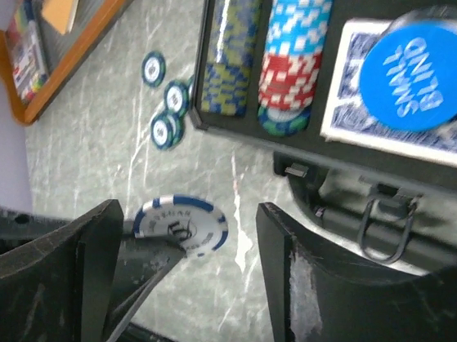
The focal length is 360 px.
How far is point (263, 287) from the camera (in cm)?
32.6
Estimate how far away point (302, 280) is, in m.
0.09
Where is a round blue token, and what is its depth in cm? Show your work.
Pixel: (421, 66)
Endpoints: (401, 27), (438, 125)
Span in pixels = √((438 − 401)² + (125 − 27)²) = 105 px
Actual span ≈ 4.9 cm
Distance = focal length × actual span ÷ span in pixels = 360 × 4.9 ÷ 105 = 16.8 cm
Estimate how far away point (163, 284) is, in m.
0.43
